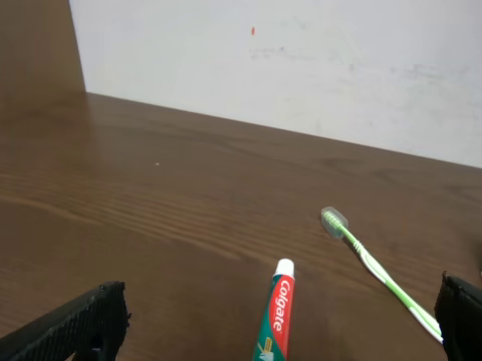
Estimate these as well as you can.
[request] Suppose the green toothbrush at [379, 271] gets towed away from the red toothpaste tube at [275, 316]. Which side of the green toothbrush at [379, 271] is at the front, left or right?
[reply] right
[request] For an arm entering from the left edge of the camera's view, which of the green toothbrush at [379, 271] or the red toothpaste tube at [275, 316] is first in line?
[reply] the red toothpaste tube
